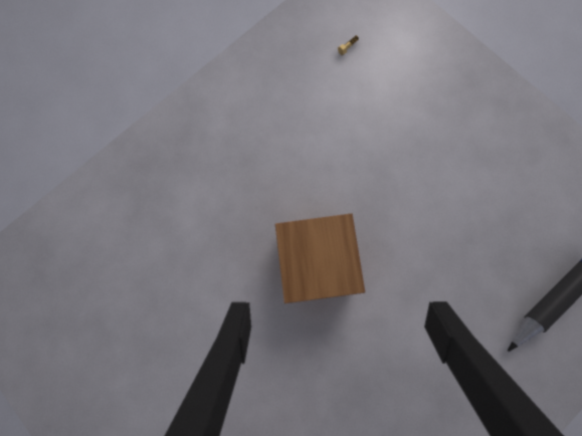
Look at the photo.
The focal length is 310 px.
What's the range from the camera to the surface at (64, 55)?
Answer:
Estimated at 11.7 in.
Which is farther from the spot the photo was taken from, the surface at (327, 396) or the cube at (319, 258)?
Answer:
The surface at (327, 396) is more distant.
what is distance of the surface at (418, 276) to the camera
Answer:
It's about 9.7 in away.
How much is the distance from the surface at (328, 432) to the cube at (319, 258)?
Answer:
About 5.3 in.
